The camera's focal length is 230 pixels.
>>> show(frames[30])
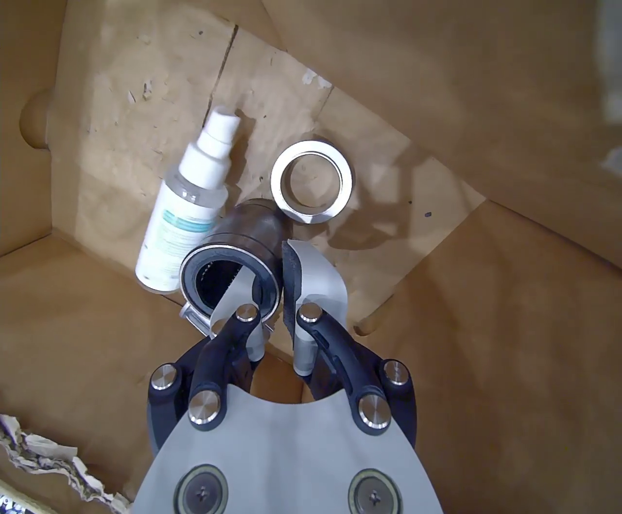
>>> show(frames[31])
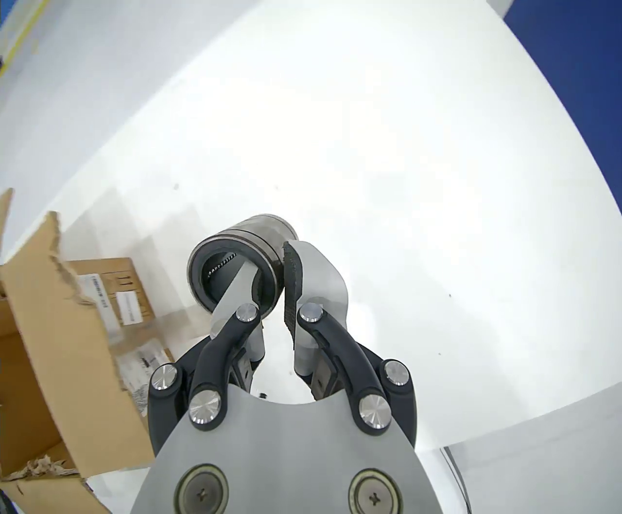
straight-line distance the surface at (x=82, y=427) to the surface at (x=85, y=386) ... 4.6 cm
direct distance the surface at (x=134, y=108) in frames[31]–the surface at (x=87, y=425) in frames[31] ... 41.9 cm
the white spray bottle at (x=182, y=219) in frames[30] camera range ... 15.2 cm
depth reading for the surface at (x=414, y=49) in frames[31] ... 24.2 cm
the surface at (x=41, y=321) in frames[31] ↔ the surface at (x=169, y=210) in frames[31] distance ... 19.7 cm
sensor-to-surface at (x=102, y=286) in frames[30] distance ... 21.3 cm
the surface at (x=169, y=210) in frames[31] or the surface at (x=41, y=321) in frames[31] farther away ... the surface at (x=169, y=210) in frames[31]
